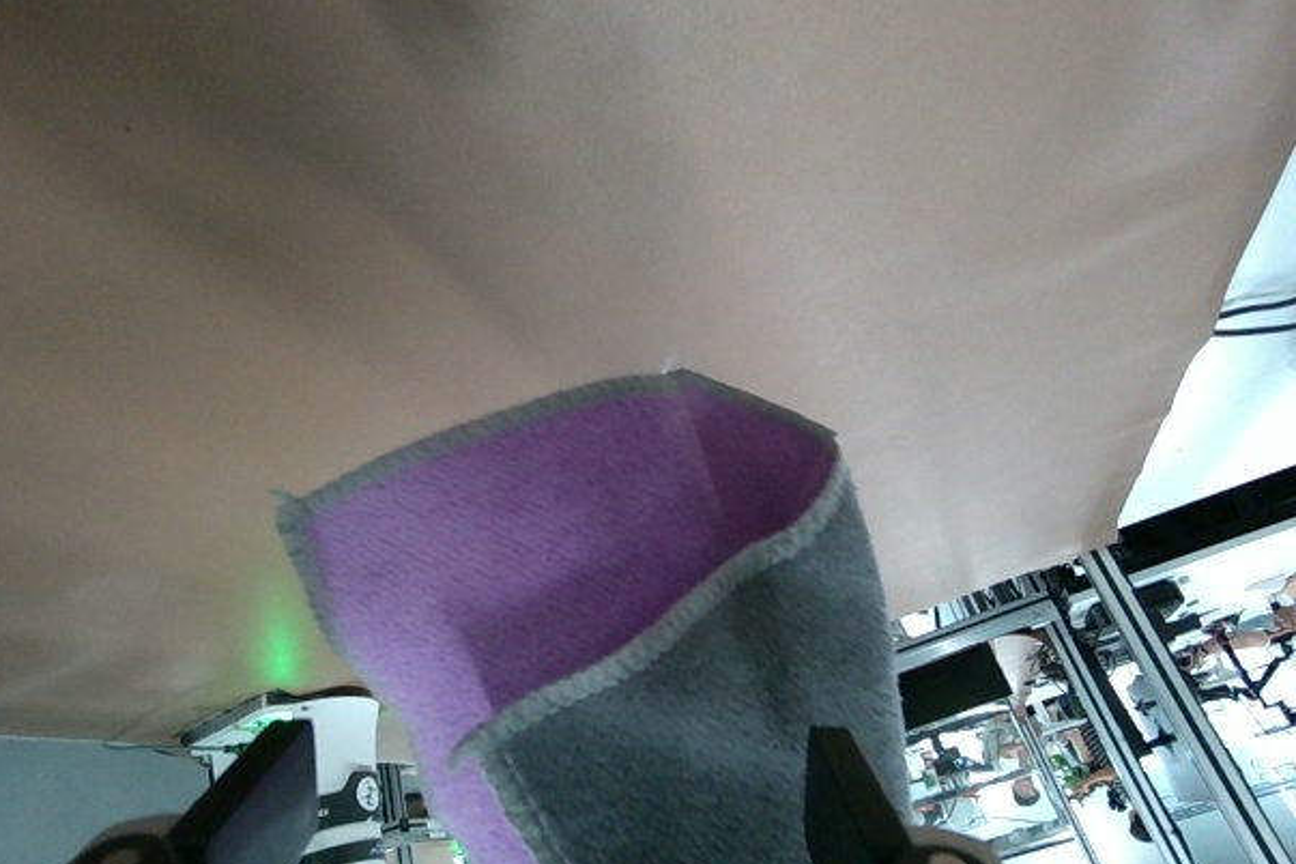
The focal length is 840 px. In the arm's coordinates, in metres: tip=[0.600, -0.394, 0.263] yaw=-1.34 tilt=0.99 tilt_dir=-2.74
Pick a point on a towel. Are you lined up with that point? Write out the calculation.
Towel: pixel (628, 663)
Going straight down, the gripper lands at: (556, 746)
Gap right in the image ≈ 0.019 m
Gap up in the image ≈ 0.001 m
Image right, in the arm's axes = (cos(yaw), sin(yaw)) = (cos(-1.34), sin(-1.34)) = (0.229, -0.973)
Image up, in the arm's axes = (-sin(yaw), cos(yaw)) = (0.973, 0.229)
Move = gap right · image right + gap up · image up = 0.019 · (0.229, -0.973) + 0.001 · (0.973, 0.229) = (0.005, -0.018) m
New position = tip + move = (0.600, -0.394) + (0.005, -0.018) = (0.605, -0.412) m
Length of the move = √(0.005² + (-0.018)²) = 0.019 m
Lined up (within 0.02 m)? 0.019 < 0.02, so yes
